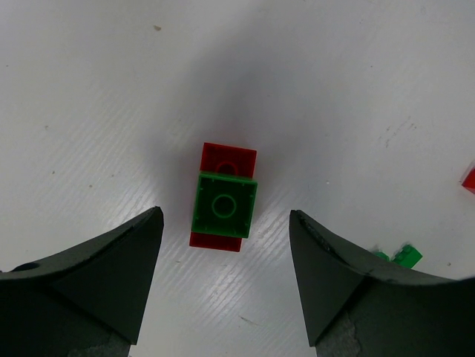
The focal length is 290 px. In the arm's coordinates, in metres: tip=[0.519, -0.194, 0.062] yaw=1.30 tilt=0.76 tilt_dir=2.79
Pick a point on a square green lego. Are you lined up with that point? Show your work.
Square green lego: pixel (225, 196)
Spot straight below the gripper: (224, 211)
Gap right in the picture ~ 0.000 m
Gap up in the picture ~ 0.007 m
Picture right, in the arm's axes = (cos(yaw), sin(yaw)) = (cos(1.30), sin(1.30)) = (0.267, 0.964)
Picture up, in the arm's axes = (-sin(yaw), cos(yaw)) = (-0.964, 0.267)
Move = gap right * picture right + gap up * picture up = 0.000 * (0.267, 0.964) + 0.007 * (-0.964, 0.267) = (-0.007, 0.002) m
Goal = tip + move = (0.519, -0.194) + (-0.007, 0.002) = (0.512, -0.192) m
Distance to move = sqrt((-0.007)**2 + 0.002**2) = 0.007 m
Lined up (within 0.02 m)? 0.007 < 0.02, so yes
